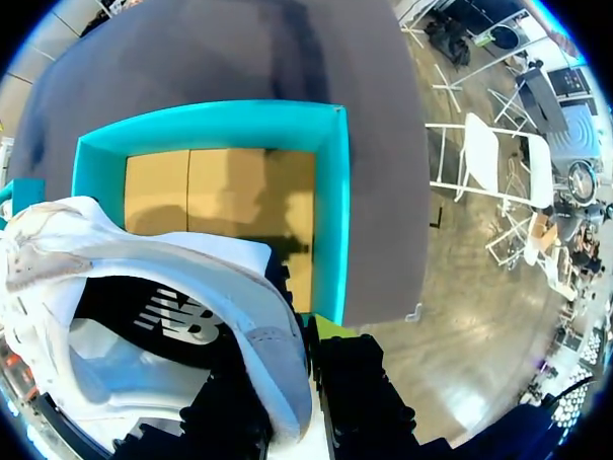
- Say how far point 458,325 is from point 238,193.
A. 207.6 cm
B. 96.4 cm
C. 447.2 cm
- A
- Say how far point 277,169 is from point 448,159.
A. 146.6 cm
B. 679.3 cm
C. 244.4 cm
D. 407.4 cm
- A
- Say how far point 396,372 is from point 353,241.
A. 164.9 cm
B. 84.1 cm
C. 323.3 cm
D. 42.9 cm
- A
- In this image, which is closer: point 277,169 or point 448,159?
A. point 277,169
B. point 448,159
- A
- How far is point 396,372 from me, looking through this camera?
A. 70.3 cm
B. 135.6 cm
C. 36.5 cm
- B
